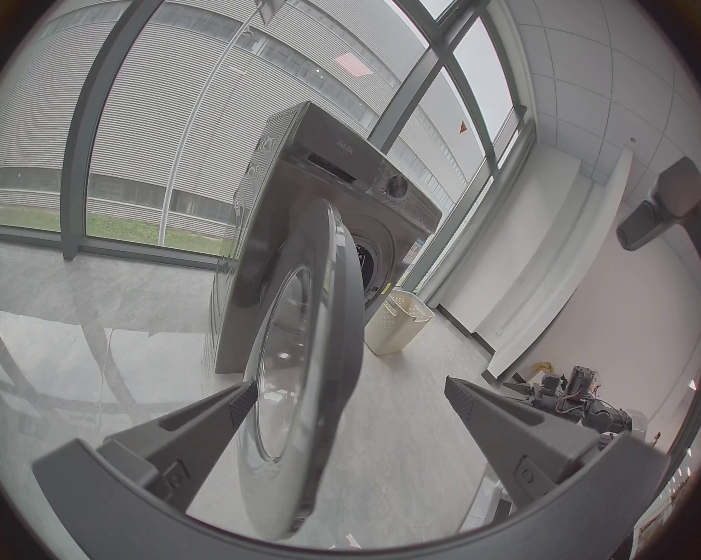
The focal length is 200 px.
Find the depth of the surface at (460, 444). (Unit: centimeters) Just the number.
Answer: 81.2
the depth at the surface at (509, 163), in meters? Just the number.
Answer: 1.812
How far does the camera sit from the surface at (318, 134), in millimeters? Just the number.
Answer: 314
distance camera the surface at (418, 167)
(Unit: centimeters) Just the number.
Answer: 141.4
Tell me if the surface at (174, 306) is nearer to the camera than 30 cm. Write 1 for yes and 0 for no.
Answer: 0
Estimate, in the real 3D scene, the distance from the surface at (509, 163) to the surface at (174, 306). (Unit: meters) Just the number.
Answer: 3.305
